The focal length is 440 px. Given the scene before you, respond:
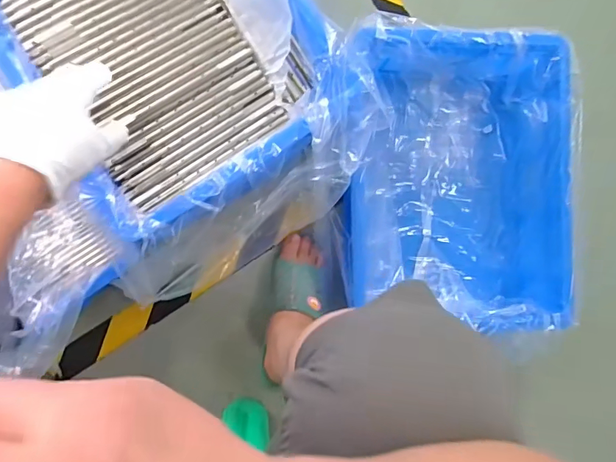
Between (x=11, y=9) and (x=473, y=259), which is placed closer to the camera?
(x=11, y=9)

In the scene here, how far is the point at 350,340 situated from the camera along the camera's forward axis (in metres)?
0.32

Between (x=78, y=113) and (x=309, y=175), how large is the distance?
0.23 meters

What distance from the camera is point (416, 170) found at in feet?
2.27

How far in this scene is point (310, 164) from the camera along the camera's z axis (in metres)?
0.48

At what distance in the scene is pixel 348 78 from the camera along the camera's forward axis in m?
0.48

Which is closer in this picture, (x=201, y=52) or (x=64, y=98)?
(x=64, y=98)

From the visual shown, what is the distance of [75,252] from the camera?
515 millimetres

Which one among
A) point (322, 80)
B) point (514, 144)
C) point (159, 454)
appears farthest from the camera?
point (514, 144)

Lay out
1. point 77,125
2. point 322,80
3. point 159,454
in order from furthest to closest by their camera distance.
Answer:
1. point 322,80
2. point 77,125
3. point 159,454

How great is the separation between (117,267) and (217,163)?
177mm

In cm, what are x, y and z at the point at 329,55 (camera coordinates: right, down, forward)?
(2.3, -18.3, 46.0)

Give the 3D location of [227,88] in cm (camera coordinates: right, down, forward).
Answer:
(-9.2, -16.4, 50.8)

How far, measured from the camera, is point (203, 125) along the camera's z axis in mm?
503

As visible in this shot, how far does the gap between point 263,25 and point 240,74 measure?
60 mm

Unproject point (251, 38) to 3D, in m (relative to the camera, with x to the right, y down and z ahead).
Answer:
(-0.065, -0.223, 0.513)

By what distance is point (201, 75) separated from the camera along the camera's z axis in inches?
19.72

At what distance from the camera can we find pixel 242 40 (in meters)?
0.51

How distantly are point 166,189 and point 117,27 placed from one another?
0.18 metres

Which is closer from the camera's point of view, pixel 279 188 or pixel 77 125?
pixel 77 125

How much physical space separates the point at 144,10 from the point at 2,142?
0.823ft

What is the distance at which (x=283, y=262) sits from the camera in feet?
2.16

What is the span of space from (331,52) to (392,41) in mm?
176
